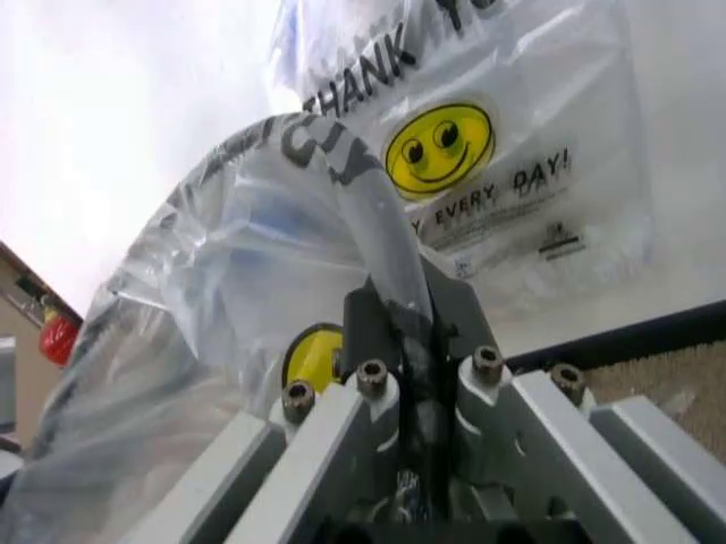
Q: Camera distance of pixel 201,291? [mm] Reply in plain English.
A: From the viewpoint of this photo, pixel 201,291 is 187 mm away.
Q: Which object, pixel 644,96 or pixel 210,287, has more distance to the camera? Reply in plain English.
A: When pixel 644,96 and pixel 210,287 are compared by camera distance, the farther is pixel 644,96.
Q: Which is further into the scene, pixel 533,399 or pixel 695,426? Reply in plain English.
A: Between pixel 533,399 and pixel 695,426, the more distant from the lens is pixel 695,426.
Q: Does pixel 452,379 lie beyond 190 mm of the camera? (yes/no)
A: no
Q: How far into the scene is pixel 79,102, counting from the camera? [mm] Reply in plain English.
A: Looking through the camera, pixel 79,102 is about 483 mm away.
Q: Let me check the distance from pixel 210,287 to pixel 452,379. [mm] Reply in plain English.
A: The distance of pixel 210,287 from pixel 452,379 is about 137 mm.
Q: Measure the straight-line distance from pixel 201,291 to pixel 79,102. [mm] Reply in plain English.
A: As the crow flies, pixel 201,291 to pixel 79,102 is 453 mm.
